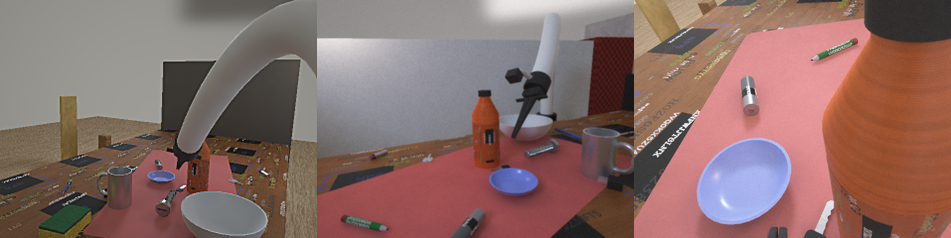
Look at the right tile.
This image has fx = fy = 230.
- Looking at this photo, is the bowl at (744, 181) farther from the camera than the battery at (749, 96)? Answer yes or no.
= no
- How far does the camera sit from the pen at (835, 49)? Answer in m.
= 0.376
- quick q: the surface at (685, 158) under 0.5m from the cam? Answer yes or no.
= yes
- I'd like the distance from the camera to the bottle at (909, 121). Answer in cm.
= 6.6
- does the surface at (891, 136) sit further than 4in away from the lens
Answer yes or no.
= no
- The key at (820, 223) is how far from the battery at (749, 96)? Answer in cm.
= 18.5
